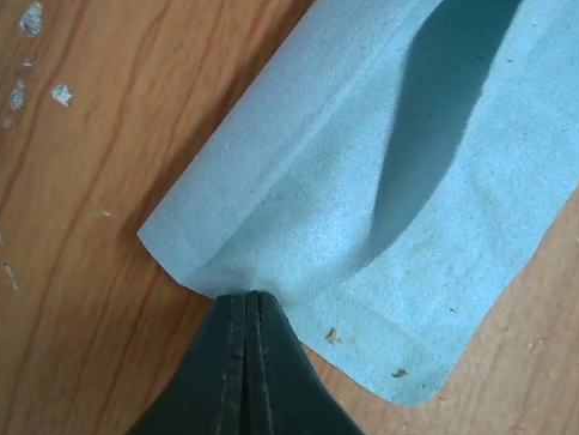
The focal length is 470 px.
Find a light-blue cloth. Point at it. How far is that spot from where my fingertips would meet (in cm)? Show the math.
Where the fingertips would meet: pixel (243, 325), depth ≈ 9.5 cm
Light-blue cloth: pixel (401, 157), depth ≈ 9.6 cm
Forward = object depth − fingertip depth = 9.6 − 9.5 = 0.1 cm
Right of the fingertips ≈ 3.3 cm
Down from the fingertips ≈ -3.4 cm
Total distance = √(forward² + right² + down²) = √(0.1² + 3.3² + (-3.4)²) = 4.7 cm
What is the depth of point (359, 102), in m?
0.092
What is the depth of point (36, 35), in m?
0.096
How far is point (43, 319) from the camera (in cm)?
9.6
